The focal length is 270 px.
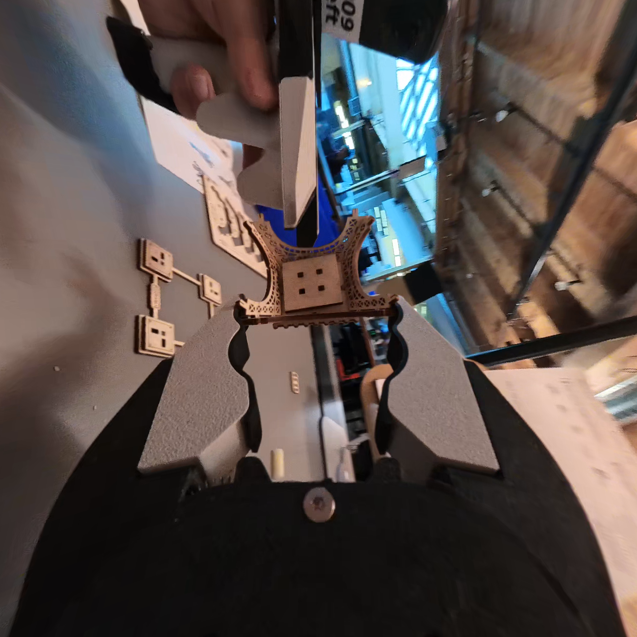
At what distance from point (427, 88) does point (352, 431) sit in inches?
234.66

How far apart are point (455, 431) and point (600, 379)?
13.764 ft

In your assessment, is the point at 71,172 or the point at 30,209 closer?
the point at 30,209

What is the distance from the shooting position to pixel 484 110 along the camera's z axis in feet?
13.617

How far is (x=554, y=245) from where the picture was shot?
145.80 inches

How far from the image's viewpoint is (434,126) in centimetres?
441.4

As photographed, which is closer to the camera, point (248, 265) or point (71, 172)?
point (71, 172)

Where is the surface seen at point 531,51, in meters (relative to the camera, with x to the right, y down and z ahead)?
(2.452, -3.069, 3.069)

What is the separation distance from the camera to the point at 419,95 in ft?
16.318

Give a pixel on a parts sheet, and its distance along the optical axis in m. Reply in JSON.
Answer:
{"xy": [228, 221], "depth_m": 0.333}

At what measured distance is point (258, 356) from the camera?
30.8 cm

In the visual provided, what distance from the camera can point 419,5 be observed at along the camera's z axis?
0.501 ft

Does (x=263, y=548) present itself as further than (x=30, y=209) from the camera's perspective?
No

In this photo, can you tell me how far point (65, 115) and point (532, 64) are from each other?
4684mm

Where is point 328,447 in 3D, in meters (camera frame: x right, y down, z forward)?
(0.017, 0.212, 0.439)

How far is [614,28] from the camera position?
91.02 inches

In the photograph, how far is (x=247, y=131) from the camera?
13.0 cm

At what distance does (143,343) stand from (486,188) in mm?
6012
